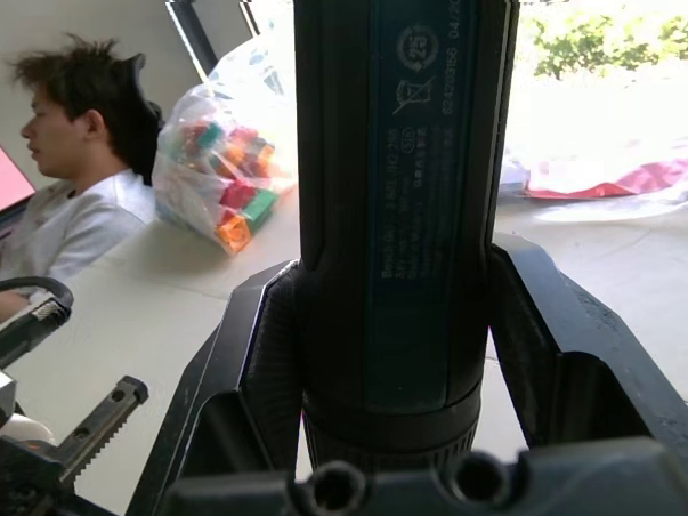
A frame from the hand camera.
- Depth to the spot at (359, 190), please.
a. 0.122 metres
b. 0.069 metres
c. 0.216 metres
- b
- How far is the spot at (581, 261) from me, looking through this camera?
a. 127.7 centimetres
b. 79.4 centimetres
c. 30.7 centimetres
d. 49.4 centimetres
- c
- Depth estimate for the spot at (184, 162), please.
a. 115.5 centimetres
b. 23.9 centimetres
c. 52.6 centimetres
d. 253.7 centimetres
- c
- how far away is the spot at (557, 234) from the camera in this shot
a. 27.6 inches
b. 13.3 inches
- b
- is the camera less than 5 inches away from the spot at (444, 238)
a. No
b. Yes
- b
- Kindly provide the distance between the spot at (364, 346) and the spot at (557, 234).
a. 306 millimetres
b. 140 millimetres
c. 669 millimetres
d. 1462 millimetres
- a
